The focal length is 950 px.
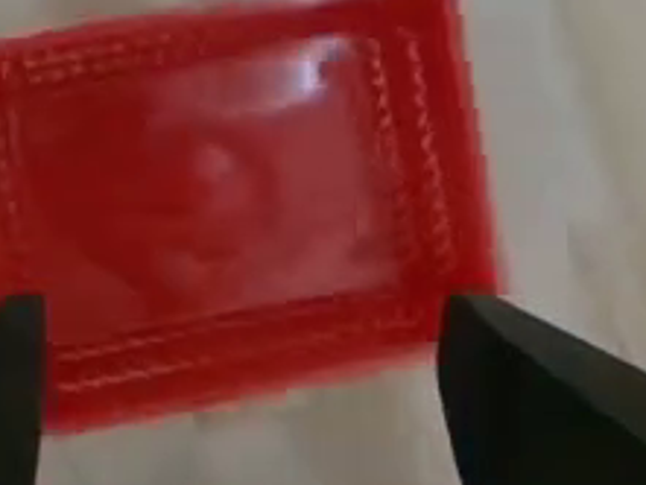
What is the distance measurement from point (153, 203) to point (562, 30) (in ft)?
0.577

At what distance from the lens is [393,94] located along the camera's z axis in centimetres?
33.3

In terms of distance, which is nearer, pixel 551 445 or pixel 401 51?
pixel 551 445

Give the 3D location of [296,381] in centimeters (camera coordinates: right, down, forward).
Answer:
(-1.0, 4.6, 32.5)

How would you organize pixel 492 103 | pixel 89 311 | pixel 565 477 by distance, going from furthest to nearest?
1. pixel 492 103
2. pixel 89 311
3. pixel 565 477

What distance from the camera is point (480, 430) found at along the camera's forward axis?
10.0cm

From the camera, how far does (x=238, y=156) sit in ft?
1.121

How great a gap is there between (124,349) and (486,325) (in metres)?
0.231

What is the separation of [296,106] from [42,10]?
0.325 ft

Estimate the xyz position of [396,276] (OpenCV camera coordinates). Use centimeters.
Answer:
(2.4, 1.1, 34.3)

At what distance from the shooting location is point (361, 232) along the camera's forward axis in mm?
340

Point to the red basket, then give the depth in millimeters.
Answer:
(206, 197), 340 millimeters

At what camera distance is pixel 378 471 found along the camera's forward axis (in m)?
0.387

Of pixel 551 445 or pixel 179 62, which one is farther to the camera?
pixel 179 62

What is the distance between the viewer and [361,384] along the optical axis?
1.250 ft

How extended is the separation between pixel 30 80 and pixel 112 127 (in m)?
0.034

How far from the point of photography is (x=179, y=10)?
334mm

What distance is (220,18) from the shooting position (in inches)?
13.12
